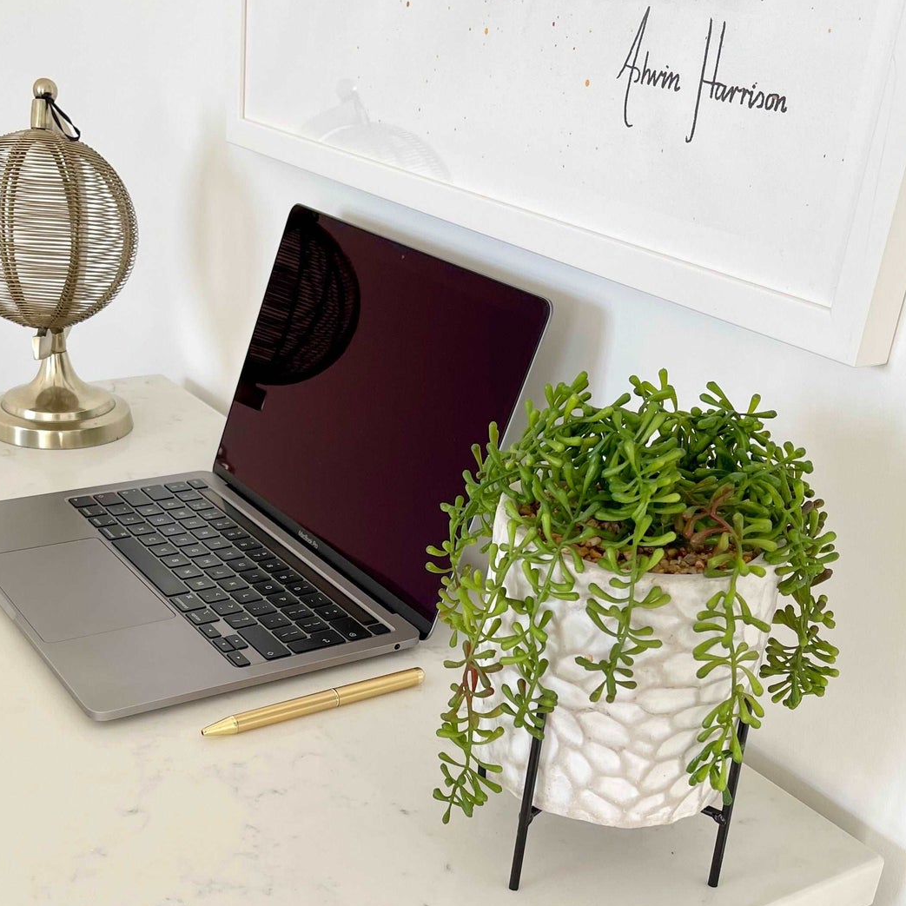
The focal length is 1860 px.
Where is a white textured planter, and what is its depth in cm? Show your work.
Pixel: (635, 724)
Endpoints: (558, 811), (711, 578)
Apparent span = sqrt((711 - 558)**2 + (811 - 578)**2) = 279 px
Physical span ~ 13.2 cm
Distance from the camera = focal length * physical span / apparent span = 1860 * 13.2 / 279 = 88.0 cm
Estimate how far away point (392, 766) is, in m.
1.001
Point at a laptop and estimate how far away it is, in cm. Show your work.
Pixel: (274, 488)
Endpoints: (60, 676), (519, 290)
Apparent span = sqrt((519 - 60)**2 + (676 - 290)**2) = 600 px
Physical span ~ 37.7 cm
Distance from the camera = focal length * physical span / apparent span = 1860 * 37.7 / 600 = 116.9 cm
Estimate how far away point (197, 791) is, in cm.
97.0
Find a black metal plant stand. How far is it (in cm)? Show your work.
Pixel: (708, 811)
Endpoints: (519, 815), (734, 806)
Apparent span = sqrt((734 - 519)**2 + (815 - 806)**2) = 215 px
Physical span ~ 10.6 cm
Distance from the camera = focal length * physical span / apparent span = 1860 * 10.6 / 215 = 91.7 cm
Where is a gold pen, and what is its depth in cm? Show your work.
Pixel: (314, 702)
Endpoints: (201, 733), (421, 672)
Apparent span = sqrt((421 - 201)**2 + (733 - 672)**2) = 228 px
Physical span ~ 12.9 cm
Distance from the camera = focal length * physical span / apparent span = 1860 * 12.9 / 228 = 105.2 cm
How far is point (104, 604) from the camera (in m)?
1.126
